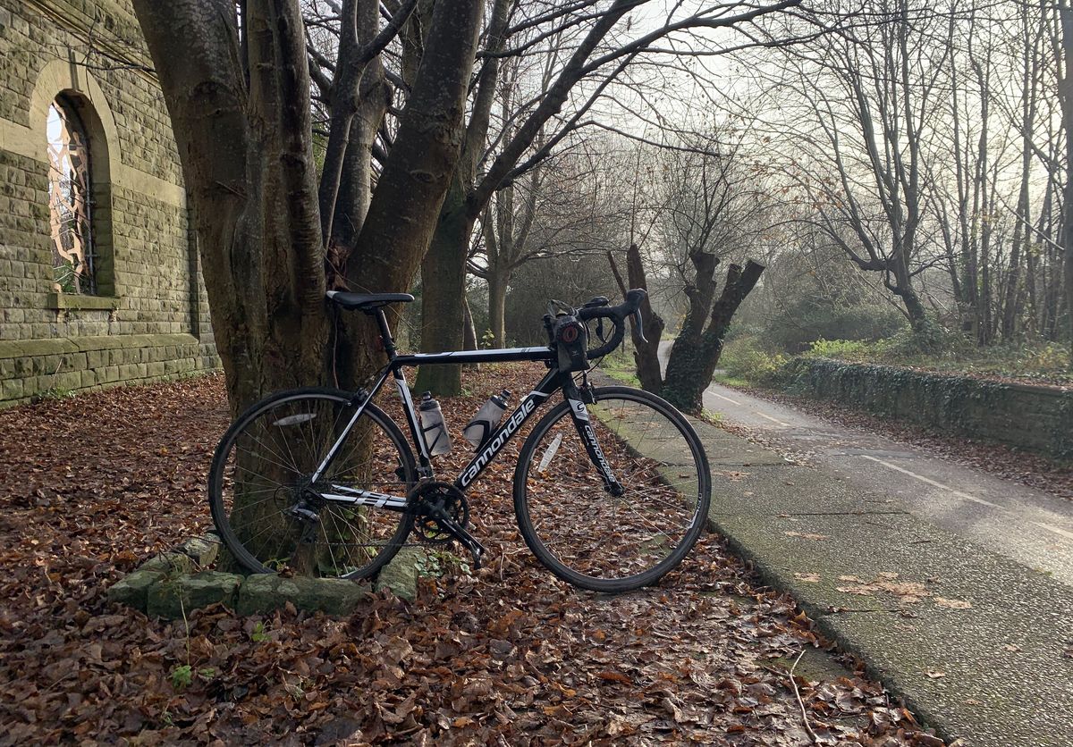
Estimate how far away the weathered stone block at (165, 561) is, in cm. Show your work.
Opposite edges: (137, 570), (192, 566)
Real span ≈ 23.9 cm
Span in the image = √((192 - 137)² + (570 - 566)²) = 55 px
Focal length ≈ 710 px
Depth = focal length × real span / span in the image = 710 × 23.9 / 55 = 308.5 cm
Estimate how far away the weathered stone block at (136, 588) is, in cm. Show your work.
Opposite edges: (108, 598), (165, 575)
Real span ≈ 24.2 cm
Span in the image = √((165 - 108)² + (598 - 575)²) = 61 px
Depth = focal length × real span / span in the image = 710 × 24.2 / 61 = 281.7 cm
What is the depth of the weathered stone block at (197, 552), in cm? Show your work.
Opposite edges: (187, 539), (213, 563)
Real span ≈ 16.3 cm
Span in the image = √((213 - 187)² + (563 - 539)²) = 35 px
Depth = focal length × real span / span in the image = 710 × 16.3 / 35 = 330.7 cm
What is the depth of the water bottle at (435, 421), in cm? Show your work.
Opposite edges: (425, 393), (442, 455)
Real span ≈ 28.5 cm
Span in the image = √((442 - 425)² + (455 - 393)²) = 64 px
Depth = focal length × real span / span in the image = 710 × 28.5 / 64 = 316.2 cm
